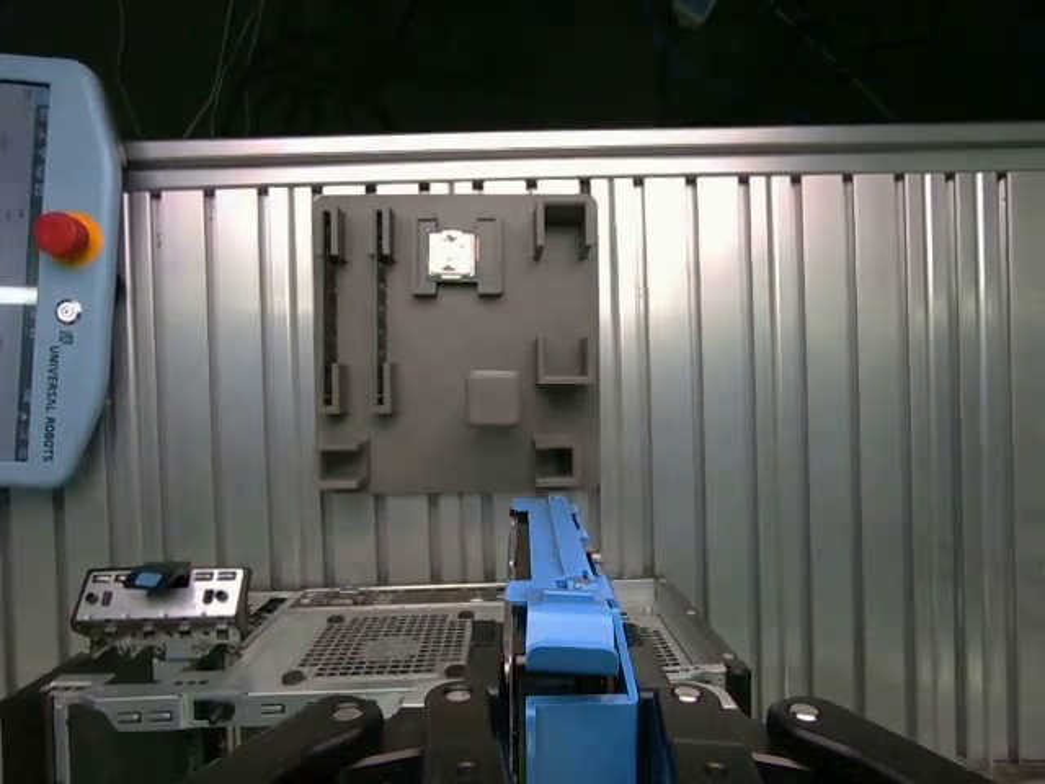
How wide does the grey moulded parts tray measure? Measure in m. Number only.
0.196
